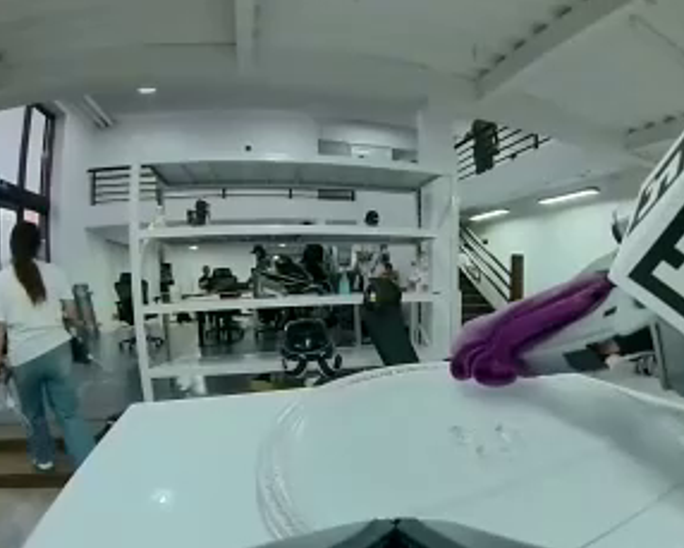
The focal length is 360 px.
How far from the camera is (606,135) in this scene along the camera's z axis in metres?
3.317

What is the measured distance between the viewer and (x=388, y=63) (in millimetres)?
2774

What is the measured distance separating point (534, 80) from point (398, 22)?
134.3cm

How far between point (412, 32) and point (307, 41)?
0.751 m

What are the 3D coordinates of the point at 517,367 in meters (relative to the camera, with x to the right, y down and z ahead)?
(0.131, 0.067, 0.243)

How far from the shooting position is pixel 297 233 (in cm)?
222.9

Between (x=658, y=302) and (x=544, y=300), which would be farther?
(x=544, y=300)

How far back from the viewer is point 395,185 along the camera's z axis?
276.3 centimetres

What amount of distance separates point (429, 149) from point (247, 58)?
152.0 cm

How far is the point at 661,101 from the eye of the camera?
255.3cm

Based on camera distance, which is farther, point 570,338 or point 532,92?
point 532,92

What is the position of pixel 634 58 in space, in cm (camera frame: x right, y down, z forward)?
(212.4, -177.5, 211.6)

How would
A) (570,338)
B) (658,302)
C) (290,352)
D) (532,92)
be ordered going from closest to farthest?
1. (658,302)
2. (570,338)
3. (290,352)
4. (532,92)

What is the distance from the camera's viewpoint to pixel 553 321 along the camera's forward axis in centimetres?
22.1

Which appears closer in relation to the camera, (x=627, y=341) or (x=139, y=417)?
(x=627, y=341)

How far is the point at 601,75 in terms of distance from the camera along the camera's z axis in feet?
8.062

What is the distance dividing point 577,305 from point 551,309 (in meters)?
0.019

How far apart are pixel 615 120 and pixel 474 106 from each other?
172.0cm

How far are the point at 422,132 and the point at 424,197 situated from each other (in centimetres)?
58.7

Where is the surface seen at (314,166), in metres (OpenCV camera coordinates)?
(-0.176, -0.678, 2.302)

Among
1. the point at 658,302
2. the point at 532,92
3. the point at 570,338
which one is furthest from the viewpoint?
the point at 532,92

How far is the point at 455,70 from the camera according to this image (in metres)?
2.828

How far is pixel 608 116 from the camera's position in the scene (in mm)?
3081
